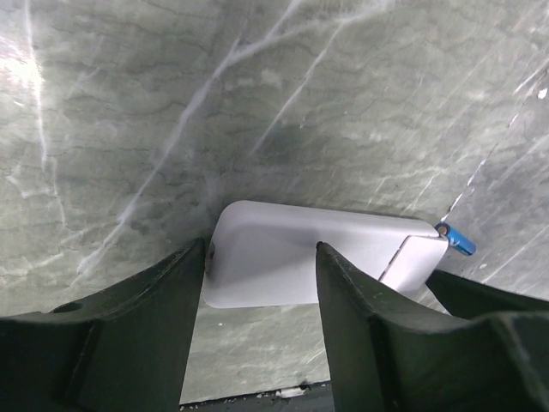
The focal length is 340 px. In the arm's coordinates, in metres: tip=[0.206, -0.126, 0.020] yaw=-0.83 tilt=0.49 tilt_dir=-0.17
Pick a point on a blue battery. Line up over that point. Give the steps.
Blue battery: at (458, 240)
Spot straight below the gripper: (260, 248)
Offset right in the picture ~ 0.135 m
Offset up in the picture ~ -0.039 m (measured parallel to the ground, though from here the point appears above the landing spot)
Picture right, in the arm's axes = (cos(yaw), sin(yaw)) = (cos(-0.83), sin(-0.83)) = (0.675, -0.738)
Picture up, in the arm's axes = (-sin(yaw), cos(yaw)) = (0.738, 0.675)
Move = offset right * picture right + offset up * picture up = 0.135 * (0.675, -0.738) + (-0.039) * (0.738, 0.675) = (0.062, -0.126) m
Target = tip + move = (0.206, -0.126) + (0.062, -0.126) = (0.268, -0.252) m
Length of the move = sqrt(0.062**2 + (-0.126)**2) = 0.140 m
Lined up already (within 0.02 m)? 0.140 >= 0.02, so no
